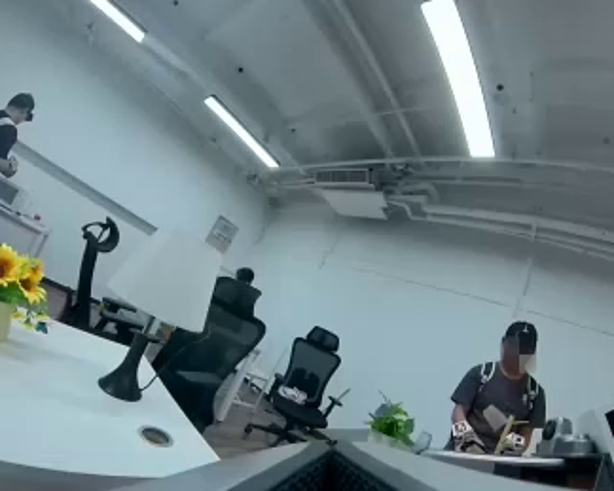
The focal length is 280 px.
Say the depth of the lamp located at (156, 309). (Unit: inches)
18.3in

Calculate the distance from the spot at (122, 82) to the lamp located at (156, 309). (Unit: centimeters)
458.4cm

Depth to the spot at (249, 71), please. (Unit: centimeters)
334.9cm

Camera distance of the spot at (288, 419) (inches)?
82.6in

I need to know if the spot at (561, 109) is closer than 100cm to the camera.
nope

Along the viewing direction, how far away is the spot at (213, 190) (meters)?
4.651m

